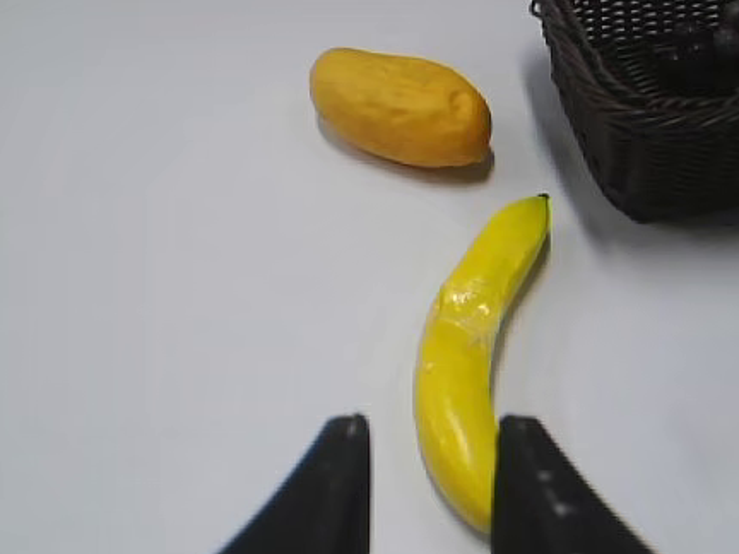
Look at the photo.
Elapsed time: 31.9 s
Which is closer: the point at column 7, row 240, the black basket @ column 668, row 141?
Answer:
black basket @ column 668, row 141
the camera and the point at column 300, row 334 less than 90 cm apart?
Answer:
yes
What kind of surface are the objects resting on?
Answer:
They are resting on a plain, smooth, whitish surface.
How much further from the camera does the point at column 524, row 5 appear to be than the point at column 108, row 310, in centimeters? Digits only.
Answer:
15.6
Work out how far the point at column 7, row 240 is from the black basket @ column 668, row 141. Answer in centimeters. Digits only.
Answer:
33.7
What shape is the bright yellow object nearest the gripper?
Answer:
It is long and gently curved, like a banana.
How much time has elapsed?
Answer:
31.9 seconds
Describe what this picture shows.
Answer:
A gripper's two dark fingers are near a yellow banana-like object, with an orange-yellow oblong object and a dark woven basket farther away on a pale surface.
